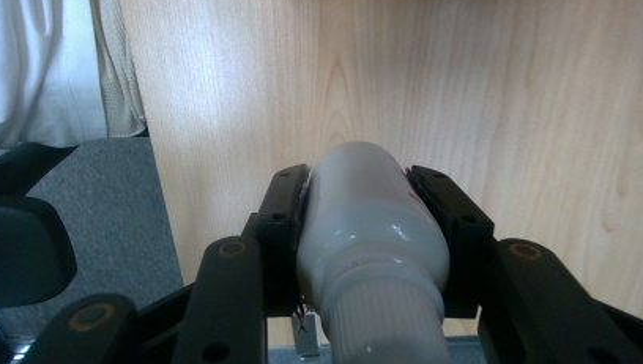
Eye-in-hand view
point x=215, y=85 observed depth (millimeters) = 217
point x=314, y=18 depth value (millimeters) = 203
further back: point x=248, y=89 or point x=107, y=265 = point x=107, y=265
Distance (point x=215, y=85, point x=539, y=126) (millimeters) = 224
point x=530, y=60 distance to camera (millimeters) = 220
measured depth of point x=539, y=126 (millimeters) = 239
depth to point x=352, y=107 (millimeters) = 227
